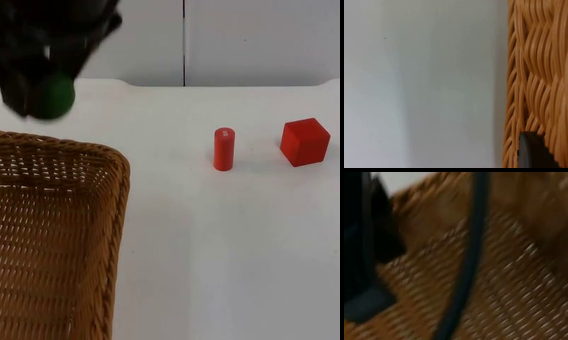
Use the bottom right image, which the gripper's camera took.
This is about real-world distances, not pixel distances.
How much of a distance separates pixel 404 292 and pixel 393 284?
0.013m

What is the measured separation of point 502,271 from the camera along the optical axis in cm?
34.3

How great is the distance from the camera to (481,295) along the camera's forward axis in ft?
1.117

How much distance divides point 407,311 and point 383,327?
26 millimetres

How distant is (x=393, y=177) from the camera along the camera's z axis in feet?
1.256

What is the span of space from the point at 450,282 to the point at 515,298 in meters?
0.063

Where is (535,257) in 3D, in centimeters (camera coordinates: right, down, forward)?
(7.5, 0.1, 34.4)

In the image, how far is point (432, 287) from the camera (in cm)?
34.7

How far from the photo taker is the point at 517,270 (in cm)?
34.3

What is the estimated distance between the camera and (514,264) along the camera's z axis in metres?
0.344

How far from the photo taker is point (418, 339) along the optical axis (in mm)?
343

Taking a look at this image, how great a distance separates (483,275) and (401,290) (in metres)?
0.079

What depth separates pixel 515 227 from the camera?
0.347 metres

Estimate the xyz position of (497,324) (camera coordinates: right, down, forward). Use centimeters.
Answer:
(3.9, 6.3, 33.6)

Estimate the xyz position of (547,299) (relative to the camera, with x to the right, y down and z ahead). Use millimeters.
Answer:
(86, 41, 338)

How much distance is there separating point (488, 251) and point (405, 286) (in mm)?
85

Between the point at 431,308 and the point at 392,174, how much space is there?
14.3 centimetres

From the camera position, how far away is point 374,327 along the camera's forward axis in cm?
34.5
